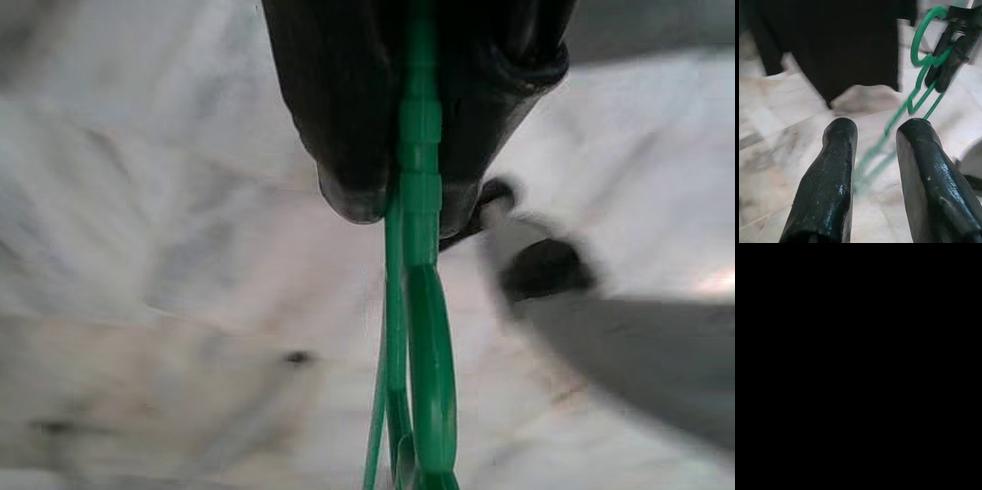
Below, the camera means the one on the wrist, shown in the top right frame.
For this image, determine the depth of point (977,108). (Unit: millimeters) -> 897 mm
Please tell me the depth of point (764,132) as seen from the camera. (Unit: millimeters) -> 971 mm
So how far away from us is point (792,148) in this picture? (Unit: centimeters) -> 91.5 cm
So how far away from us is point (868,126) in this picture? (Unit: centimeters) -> 91.1 cm
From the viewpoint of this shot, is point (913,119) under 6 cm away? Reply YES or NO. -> NO
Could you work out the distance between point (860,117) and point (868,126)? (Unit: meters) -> 0.061 m
